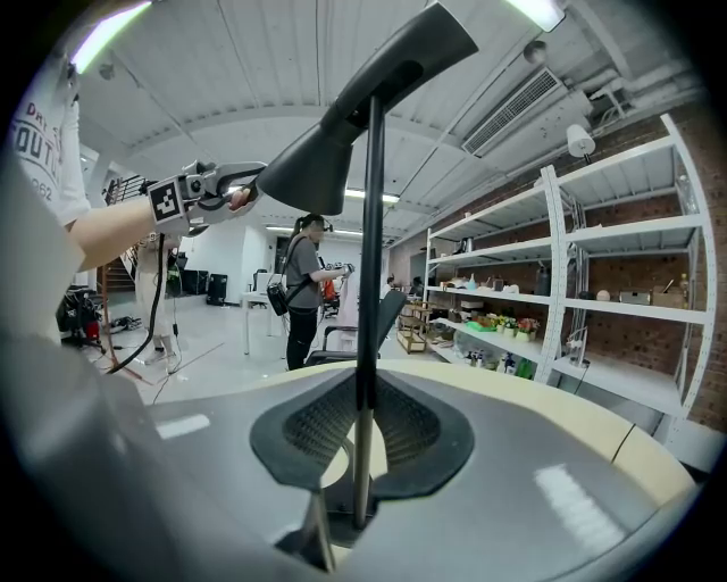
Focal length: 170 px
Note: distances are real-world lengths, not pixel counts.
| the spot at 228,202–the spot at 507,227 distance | 261.0 cm |
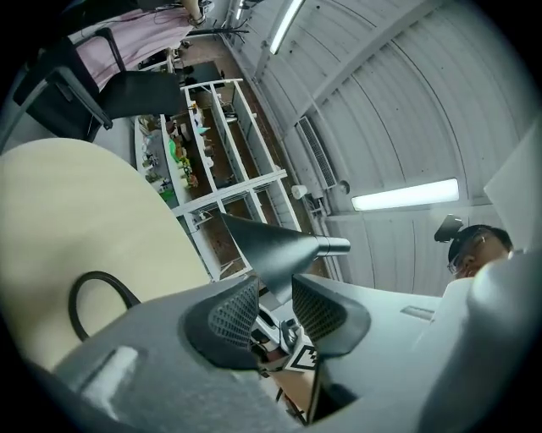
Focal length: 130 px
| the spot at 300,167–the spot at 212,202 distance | 169.1 cm |
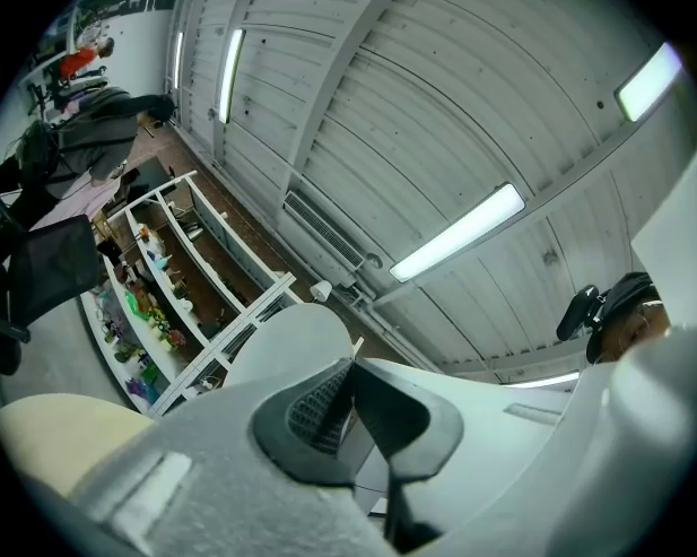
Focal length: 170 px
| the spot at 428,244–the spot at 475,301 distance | 104.3 cm |
